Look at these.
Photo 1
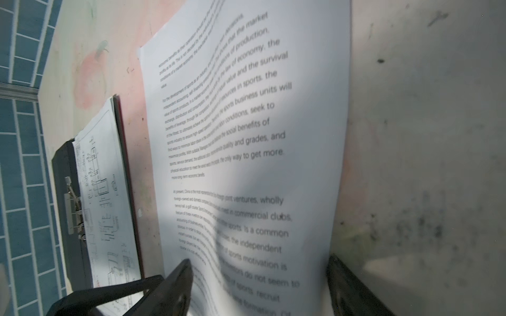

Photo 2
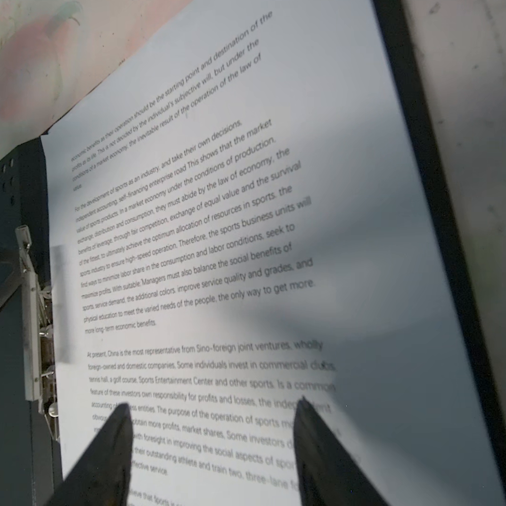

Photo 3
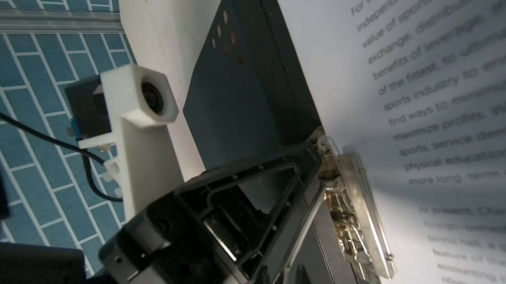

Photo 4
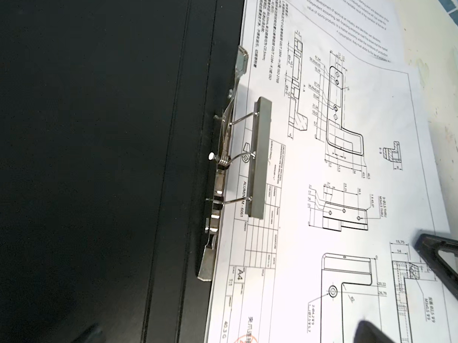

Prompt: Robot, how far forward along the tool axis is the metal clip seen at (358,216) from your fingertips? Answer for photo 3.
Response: 1.0 in in the pointing direction.

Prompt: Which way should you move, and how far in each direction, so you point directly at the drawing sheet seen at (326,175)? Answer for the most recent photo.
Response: Approximately 3.3 in right and 0.0 in up.

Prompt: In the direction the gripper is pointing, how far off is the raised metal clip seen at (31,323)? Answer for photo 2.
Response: 4.1 in in the pointing direction.

